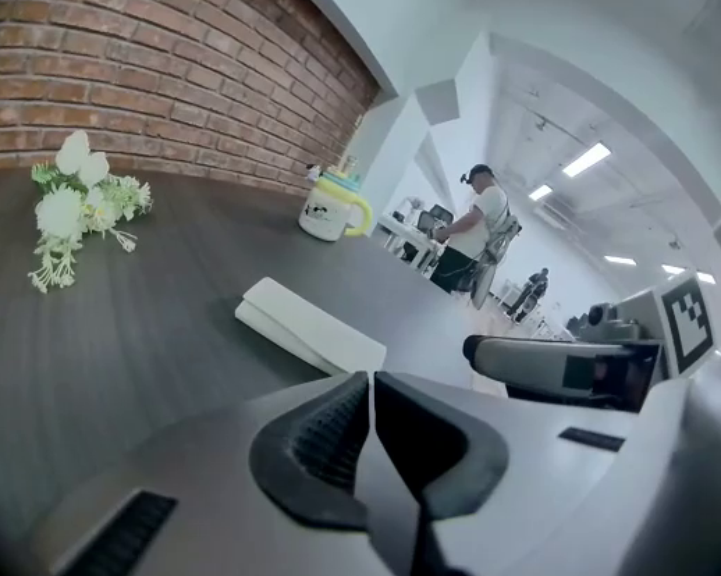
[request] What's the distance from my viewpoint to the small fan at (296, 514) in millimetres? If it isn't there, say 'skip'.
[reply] skip
[request] Distance, the person at (480, 231) to the point at (269, 379) in millimetres? If it isn't there, say 'skip'.
[reply] ~1714 mm
[request] does the point at (393, 244) sit further than 3000 mm away from the lens
Answer yes or no.
[reply] no
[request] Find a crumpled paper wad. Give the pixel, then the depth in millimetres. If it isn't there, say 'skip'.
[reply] skip
